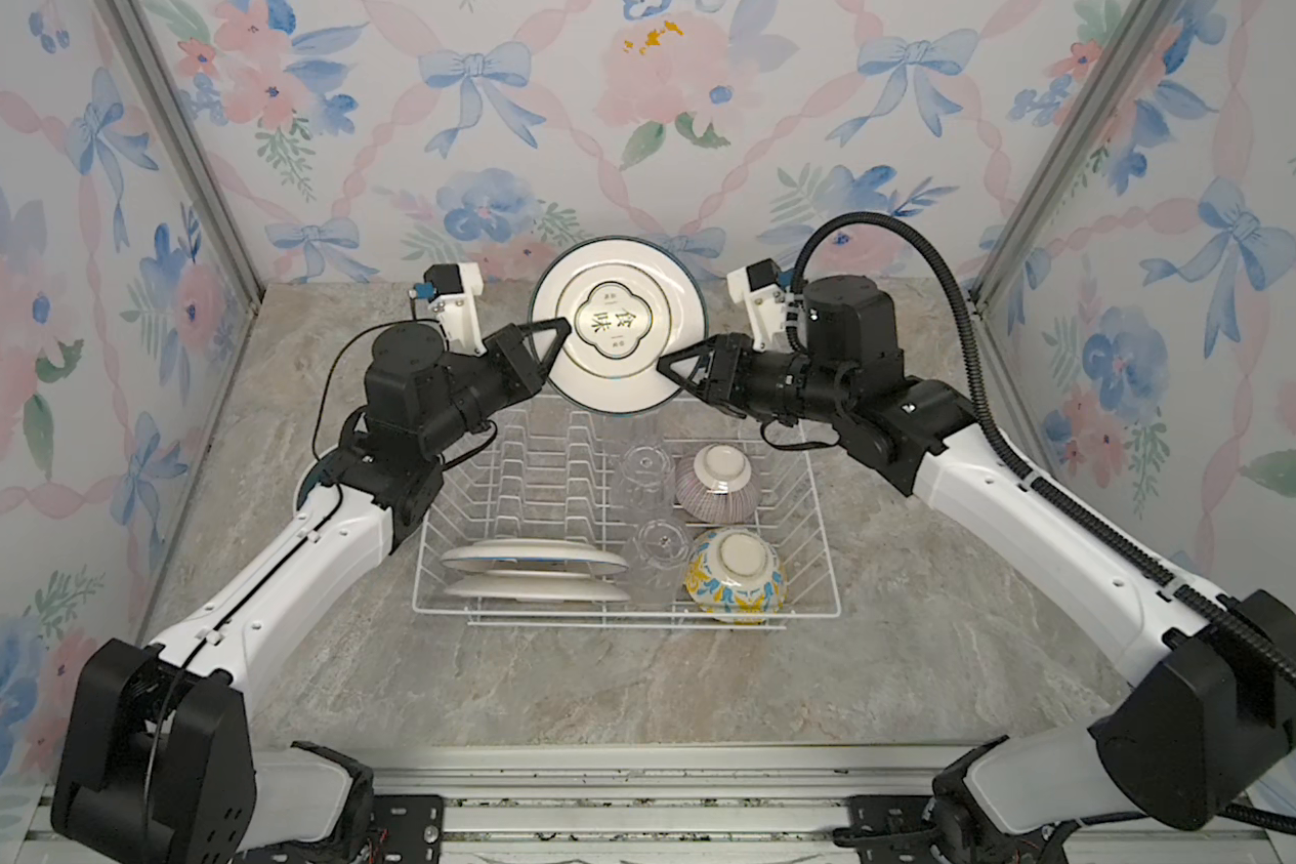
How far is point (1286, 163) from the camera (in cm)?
73.2
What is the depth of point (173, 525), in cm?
102.4
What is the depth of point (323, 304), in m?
1.21
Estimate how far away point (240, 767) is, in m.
0.44
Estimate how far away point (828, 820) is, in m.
0.78
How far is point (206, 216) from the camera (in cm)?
109.7
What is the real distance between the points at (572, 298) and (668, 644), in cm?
41.8
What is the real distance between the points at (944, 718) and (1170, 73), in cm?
77.8
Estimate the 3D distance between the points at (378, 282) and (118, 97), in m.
0.44
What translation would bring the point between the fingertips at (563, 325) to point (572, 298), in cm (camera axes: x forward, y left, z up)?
-0.3, -0.8, 2.6
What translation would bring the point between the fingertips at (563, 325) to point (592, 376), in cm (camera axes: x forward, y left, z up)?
-0.8, -2.9, -5.1
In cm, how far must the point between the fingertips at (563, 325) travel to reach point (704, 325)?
14.0
